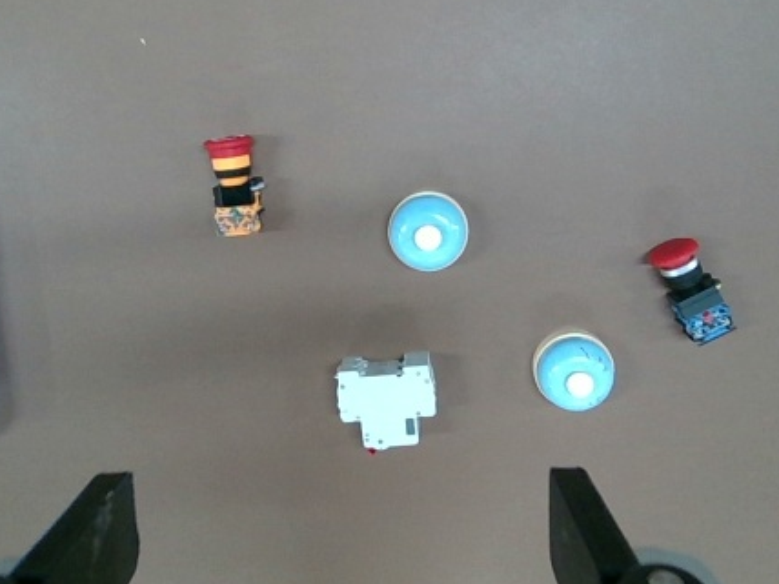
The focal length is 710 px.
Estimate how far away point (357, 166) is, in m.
0.57
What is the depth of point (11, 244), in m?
0.60
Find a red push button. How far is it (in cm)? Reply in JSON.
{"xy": [690, 284], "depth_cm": 53.7}
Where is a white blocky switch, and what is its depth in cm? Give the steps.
Pixel: (386, 402)
Edge pixels: (337, 406), (435, 398)
Size in the image = sqrt((435 - 337)^2 + (406 - 398)^2) = 98 px
True size ≈ 7.9 cm
Depth = focal length * true size / size in the image = 710 * 7.9 / 98 = 57.2 cm
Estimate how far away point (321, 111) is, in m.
0.56
